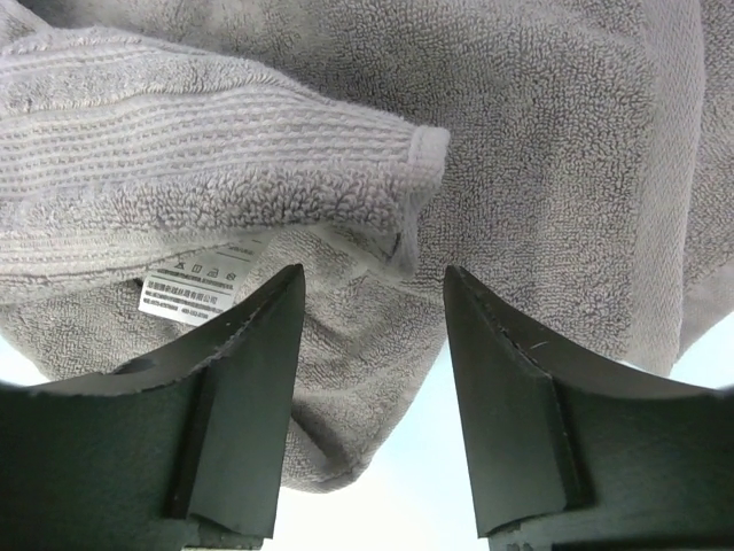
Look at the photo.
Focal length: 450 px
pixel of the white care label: (195,282)
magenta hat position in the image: not found
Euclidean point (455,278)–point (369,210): 1.4 inches
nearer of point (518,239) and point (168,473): point (168,473)
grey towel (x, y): (229,161)
